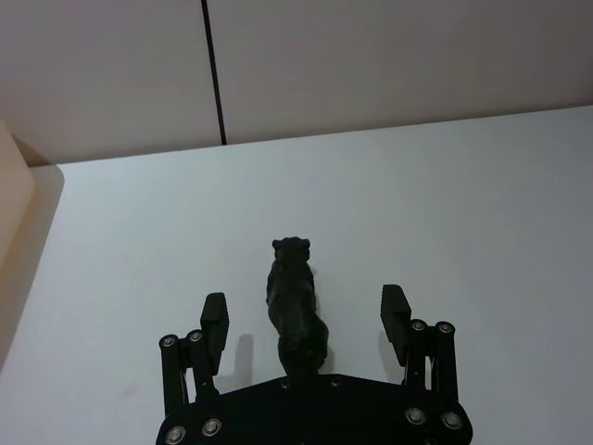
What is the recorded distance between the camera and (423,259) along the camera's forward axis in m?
0.267

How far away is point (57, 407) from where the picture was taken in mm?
194

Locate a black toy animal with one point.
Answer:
[295,320]

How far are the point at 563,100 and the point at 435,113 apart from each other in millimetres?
158

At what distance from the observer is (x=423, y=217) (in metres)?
0.296

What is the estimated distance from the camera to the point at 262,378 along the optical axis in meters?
0.209

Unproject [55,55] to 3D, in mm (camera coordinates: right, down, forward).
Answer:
(-179, -125, 269)

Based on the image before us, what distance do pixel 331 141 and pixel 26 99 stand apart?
0.852 ft

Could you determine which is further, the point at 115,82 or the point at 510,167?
the point at 510,167

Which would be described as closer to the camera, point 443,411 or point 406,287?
point 443,411

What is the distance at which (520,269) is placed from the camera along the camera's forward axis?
0.859ft

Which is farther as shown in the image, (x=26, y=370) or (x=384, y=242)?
(x=384, y=242)

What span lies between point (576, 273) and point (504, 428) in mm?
138

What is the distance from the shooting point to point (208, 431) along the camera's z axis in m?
0.101

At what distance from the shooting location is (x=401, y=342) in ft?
0.497

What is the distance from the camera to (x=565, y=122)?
396 mm

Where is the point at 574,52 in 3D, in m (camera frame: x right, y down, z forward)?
(0.278, -0.169, 0.360)

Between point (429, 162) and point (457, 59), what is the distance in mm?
98
